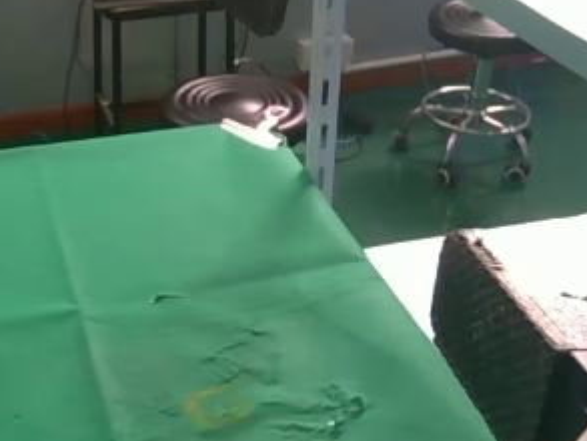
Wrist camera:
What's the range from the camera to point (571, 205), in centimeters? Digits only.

266.6

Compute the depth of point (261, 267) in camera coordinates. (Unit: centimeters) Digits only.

77.6

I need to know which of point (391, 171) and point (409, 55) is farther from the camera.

point (409, 55)

